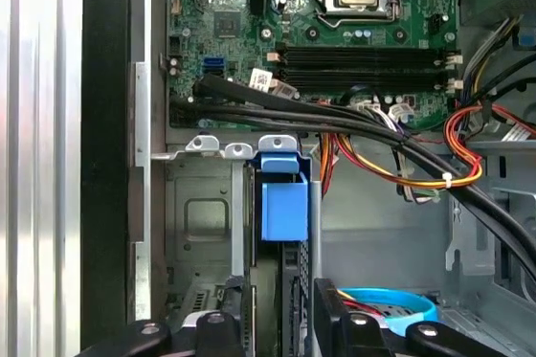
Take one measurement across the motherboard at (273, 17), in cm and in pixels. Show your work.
Real span ~ 24.4 cm
Endpoints: (168, 17), (456, 17)
Apparent span = 456 - 168 = 288 px
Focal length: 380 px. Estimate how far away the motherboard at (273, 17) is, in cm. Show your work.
Distance = focal length * real span / apparent span = 380 * 24.4 / 288 = 32.2 cm
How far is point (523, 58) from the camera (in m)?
0.301
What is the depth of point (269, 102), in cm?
24.4
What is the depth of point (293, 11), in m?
0.316
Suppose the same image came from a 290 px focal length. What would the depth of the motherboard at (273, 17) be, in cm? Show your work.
Distance = focal length * real span / apparent span = 290 * 24.4 / 288 = 24.6 cm
